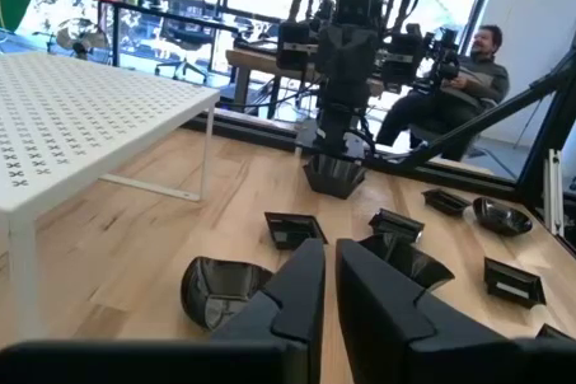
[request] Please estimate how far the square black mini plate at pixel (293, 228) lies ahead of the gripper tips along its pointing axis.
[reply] 32.6cm.
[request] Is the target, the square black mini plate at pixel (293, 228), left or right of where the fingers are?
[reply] Left.
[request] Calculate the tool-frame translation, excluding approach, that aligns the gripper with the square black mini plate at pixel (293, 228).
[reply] 1.2cm left, 14.6cm down.
